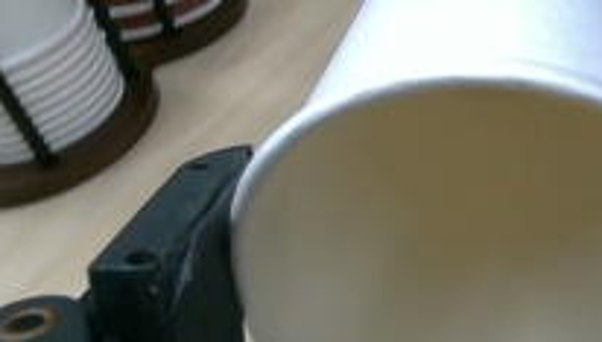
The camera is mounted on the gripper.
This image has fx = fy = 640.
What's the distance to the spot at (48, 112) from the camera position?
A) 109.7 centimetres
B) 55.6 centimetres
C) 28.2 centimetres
C
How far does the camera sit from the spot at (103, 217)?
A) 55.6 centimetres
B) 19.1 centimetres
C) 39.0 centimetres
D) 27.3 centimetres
D
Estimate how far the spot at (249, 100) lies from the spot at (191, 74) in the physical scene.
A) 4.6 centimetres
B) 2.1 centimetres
A
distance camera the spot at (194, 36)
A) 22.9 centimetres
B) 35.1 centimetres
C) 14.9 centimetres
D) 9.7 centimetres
B
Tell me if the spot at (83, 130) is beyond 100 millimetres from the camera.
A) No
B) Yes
B
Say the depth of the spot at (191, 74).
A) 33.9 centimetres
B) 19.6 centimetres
A
